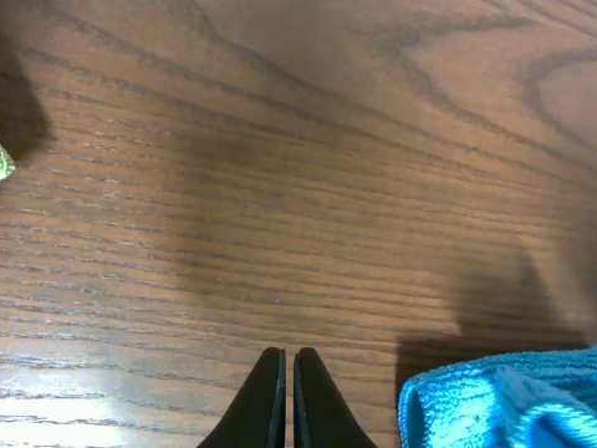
Input: What's the distance from my viewpoint to the spot at pixel (494, 341)? A rough figure will do.
Output: 22 cm
Input: How far away from the viewer does the spot at pixel (277, 208) sit? A rough figure will do.
Output: 19 cm
Input: distance from the spot at pixel (494, 341) to the spot at pixel (277, 208)? A rough figure will do.
Output: 14 cm
Input: The spot at pixel (70, 51) — depth? A rough figure will do.
Output: 16 cm
